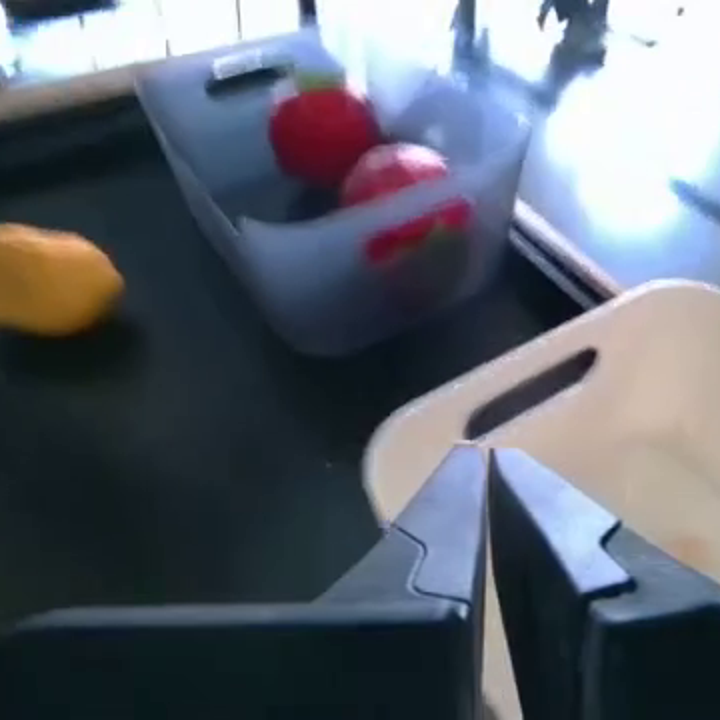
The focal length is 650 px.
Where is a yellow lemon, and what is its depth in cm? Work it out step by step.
Location: (37, 283)
Opposite edges: (26, 330), (43, 229)
Span in the image = sqrt((43 - 26)**2 + (330 - 229)**2) = 102 px
Physical span ~ 4.8 cm
Distance = focal length * physical span / span in the image = 650 * 4.8 / 102 = 30.6 cm
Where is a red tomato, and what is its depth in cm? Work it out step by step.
Location: (323, 129)
Opposite edges: (287, 173), (351, 91)
Span in the image = sqrt((351 - 287)**2 + (173 - 91)**2) = 104 px
Physical span ~ 5.9 cm
Distance = focal length * physical span / span in the image = 650 * 5.9 / 104 = 36.9 cm
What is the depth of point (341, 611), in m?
0.037
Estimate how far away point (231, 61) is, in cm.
39.0
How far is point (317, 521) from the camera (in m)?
0.251
